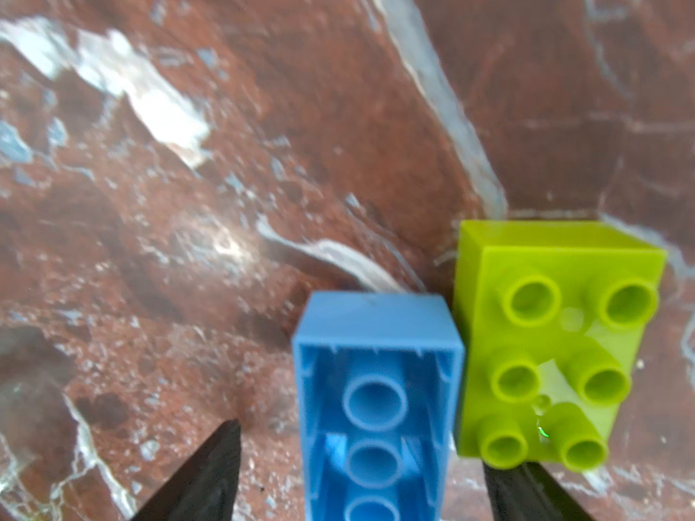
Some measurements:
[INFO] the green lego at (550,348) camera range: 0.063 m.
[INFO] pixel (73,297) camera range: 0.092 m.
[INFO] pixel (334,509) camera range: 0.086 m.
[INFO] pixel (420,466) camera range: 0.082 m.
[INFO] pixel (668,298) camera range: 0.077 m.
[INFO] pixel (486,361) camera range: 0.064 m.
